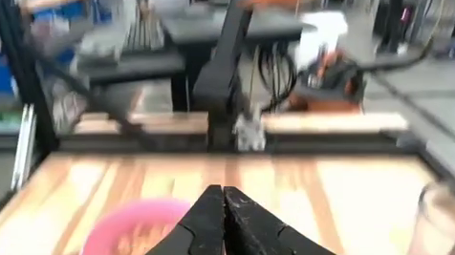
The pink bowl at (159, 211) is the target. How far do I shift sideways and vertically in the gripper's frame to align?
0.056 metres to the left; 0.167 metres down.
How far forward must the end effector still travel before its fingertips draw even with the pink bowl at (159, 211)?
0.253 metres.
